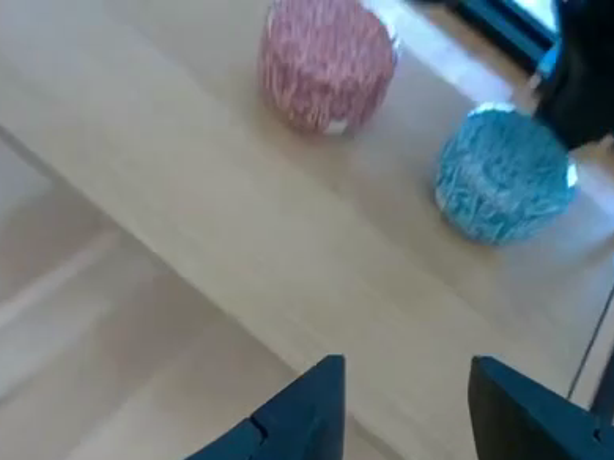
The gripper should back off from the pink disc; which way should it move sideways?
right
Which vertical direction in image space decreases the gripper's distance from the pink disc?
up
